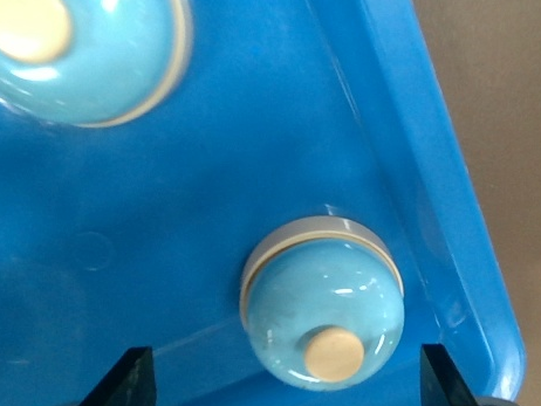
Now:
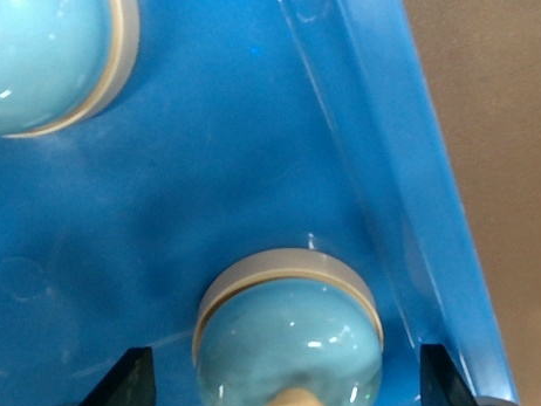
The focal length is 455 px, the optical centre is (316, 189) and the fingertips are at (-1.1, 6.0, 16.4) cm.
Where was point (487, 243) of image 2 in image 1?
[490, 207]
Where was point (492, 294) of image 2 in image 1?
[497, 255]
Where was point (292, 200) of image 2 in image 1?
[321, 173]
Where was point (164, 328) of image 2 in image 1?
[213, 291]
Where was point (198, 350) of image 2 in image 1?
[247, 303]
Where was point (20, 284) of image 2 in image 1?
[91, 256]
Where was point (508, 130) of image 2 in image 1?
[503, 107]
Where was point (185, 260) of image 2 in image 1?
[231, 230]
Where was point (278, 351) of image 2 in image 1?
[316, 297]
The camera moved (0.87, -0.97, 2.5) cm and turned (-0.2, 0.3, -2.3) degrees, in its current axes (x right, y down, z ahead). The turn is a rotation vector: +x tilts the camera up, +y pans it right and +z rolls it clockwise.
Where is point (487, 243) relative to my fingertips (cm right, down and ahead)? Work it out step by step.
Match in image 1: (490, 207)
Lens distortion: small
Corrected for the turn = (490, 207) rotated by (0.2, -0.3, 2.3) degrees = (486, 212)
Shift in y = 212 - 243 = -31 px
Pixels from centre = 212 - 189 = 23 px
Depth = (focal length * move down - pixels from centre * move ahead) / shift = (455 * (-0.97) - 23 * 2.5) / (-31) = (-441.35 - 57.5) / (-31) = -498.85 / (-31) = 16.1 cm
Right of the camera = (x - centre x) * depth / focal length = (487 - 316) * 16.1 / 455 = 6.1 cm
Down from the camera = (y - centre y) * depth / focal length = (243 - 189) * 16.1 / 455 = 1.9 cm
Offset = (right, down, depth) - fingertips = (6.1, 1.9, 16.1) - (-1.1, 6.0, 16.4) = (7.2, -4.1, -0.3) cm
Between the fingers? no
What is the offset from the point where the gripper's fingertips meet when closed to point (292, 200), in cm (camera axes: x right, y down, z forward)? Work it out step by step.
Match in image 1: (321, 173)
Lens distortion: small
Corrected for the turn = (321, 173) rotated by (0.2, -0.3, 2.3) degrees = (319, 172)
Shift in y = 172 - 200 = -28 px
Pixels from centre = 172 - 189 = -17 px
Depth = (focal length * move down - pixels from centre * move ahead) / shift = (455 * (-0.97) - (-17) * 2.5) / (-28) = (-441.35 - (-42.5)) / (-28) = -398.85 / (-28) = 14.2 cm
Right of the camera = (x - centre x) * depth / focal length = (292 - 316) * 14.2 / 455 = -0.7 cm
Down from the camera = (y - centre y) * depth / focal length = (200 - 189) * 14.2 / 455 = 0.3 cm
Offset = (right, down, depth) - fingertips = (-0.7, 0.3, 14.2) - (-1.1, 6.0, 16.4) = (0.4, -5.7, -2.2) cm
Between the fingers? no
